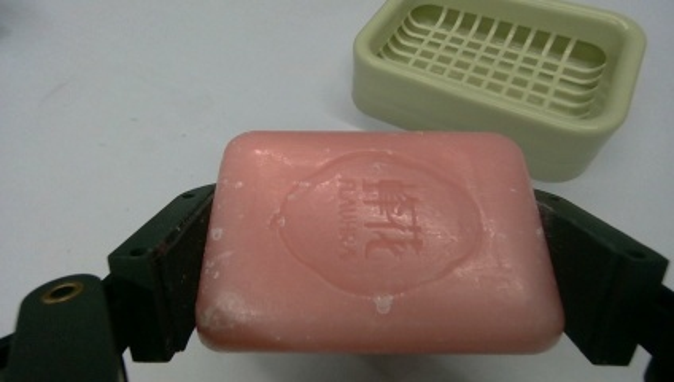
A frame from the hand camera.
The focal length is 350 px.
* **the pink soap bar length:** 7 cm
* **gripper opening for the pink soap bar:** 5 cm
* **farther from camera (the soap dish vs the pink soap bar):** The soap dish
